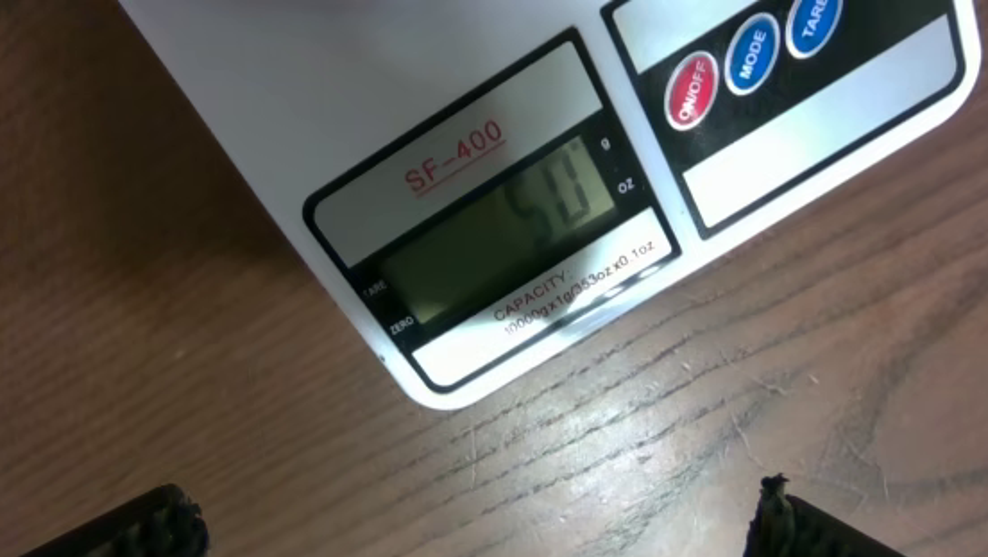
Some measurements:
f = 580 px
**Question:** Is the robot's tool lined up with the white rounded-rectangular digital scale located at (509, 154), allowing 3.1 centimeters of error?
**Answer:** no

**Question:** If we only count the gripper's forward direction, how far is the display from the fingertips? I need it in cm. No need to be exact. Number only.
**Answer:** 5

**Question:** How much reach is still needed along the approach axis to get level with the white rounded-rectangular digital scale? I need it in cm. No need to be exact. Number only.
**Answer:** 6

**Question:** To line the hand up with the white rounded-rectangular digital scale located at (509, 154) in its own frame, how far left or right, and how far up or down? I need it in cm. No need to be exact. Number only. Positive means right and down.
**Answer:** (1, -5)

